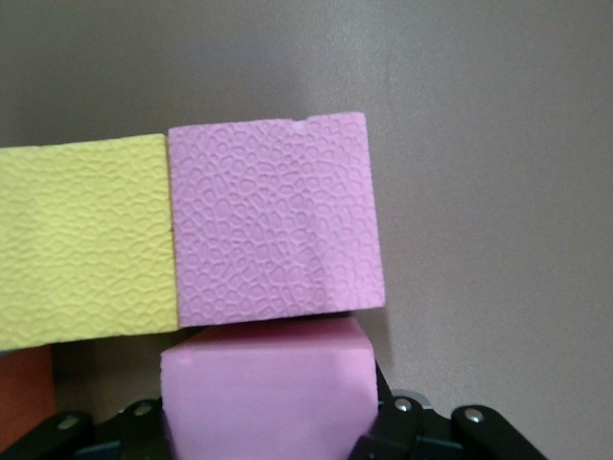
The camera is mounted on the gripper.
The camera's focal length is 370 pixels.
Am I right that point (540, 214) is closer to the camera than point (190, 193), or not? -> no
Which is closer to where the photo was taken from, point (262, 146) or point (399, 321)? -> point (262, 146)
Is it the case that point (279, 429) is closer to the camera than point (90, 122)? -> yes
How much distance lies between point (190, 193) and point (279, 429), point to point (cm)? Roughly is fine. Leave out the unit. -> 7
Looking at this photo, what's the depth of point (258, 197) (cm)? Roughly is fine. Leave out the unit. -> 11
